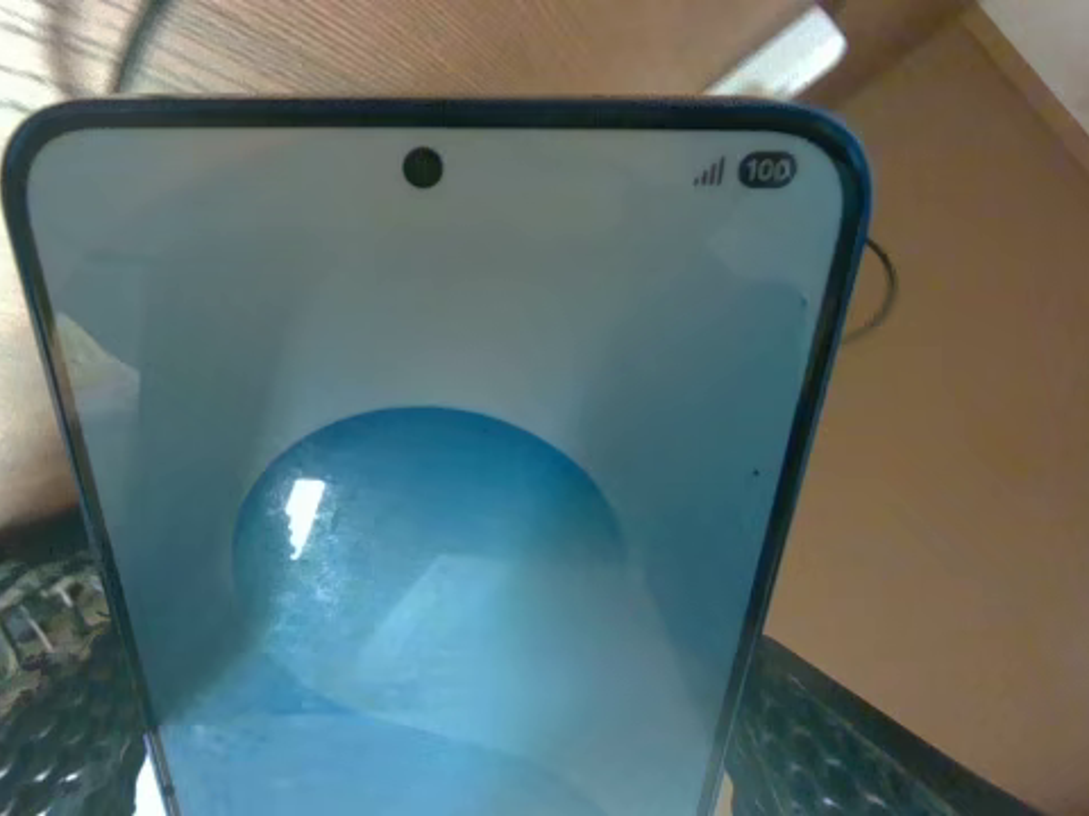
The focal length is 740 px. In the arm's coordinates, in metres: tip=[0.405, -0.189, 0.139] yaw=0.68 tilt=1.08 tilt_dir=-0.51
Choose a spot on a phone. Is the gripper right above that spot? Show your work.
Phone: pixel (439, 327)
Spot straight below the gripper: (440, 669)
Offset right in the picture ≈ 0.021 m
Offset up in the picture ≈ 0.031 m
Picture right, in the arm's axes = (cos(yaw), sin(yaw)) = (cos(0.68), sin(0.68)) = (0.778, 0.629)
Picture up, in the arm's axes = (-sin(yaw), cos(yaw)) = (-0.629, 0.778)
Move = offset right · picture right + offset up · picture up = 0.021 · (0.778, 0.629) + 0.031 · (-0.629, 0.778) = (-0.003, 0.037) m
Target = tip + move = (0.405, -0.189) + (-0.003, 0.037) = (0.402, -0.152) m
Length of the move = √((-0.003)² + 0.037²) = 0.037 m
Lined up (within 0.02 m)? 0.037 ≥ 0.02, so no
